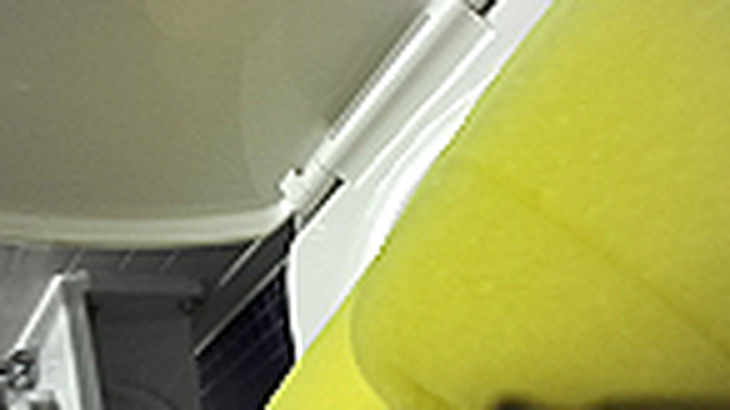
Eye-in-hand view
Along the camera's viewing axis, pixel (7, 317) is 788 millimeters out.
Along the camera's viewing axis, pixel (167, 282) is 888 millimeters out.
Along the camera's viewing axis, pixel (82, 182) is 280 millimeters out.
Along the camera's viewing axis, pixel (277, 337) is 1030 millimeters out.
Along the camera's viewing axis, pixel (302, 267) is 306 millimeters out.
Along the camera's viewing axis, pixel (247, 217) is 313 millimeters out.
